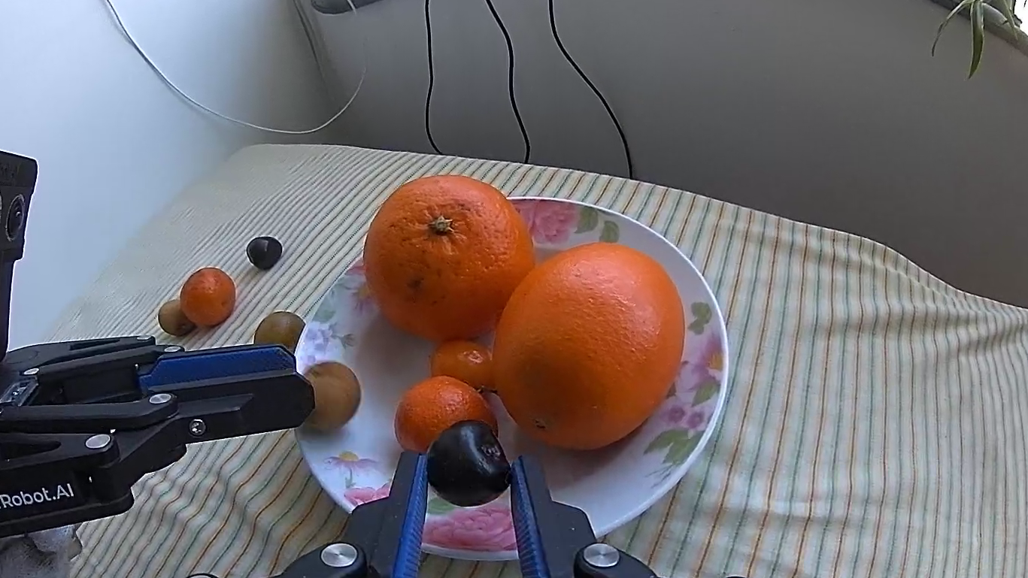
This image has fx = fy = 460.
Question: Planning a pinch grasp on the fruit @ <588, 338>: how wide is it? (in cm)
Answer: 5.8

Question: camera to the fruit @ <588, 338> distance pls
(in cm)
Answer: 12.7

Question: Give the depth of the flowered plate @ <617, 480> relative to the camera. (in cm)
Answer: 13.7

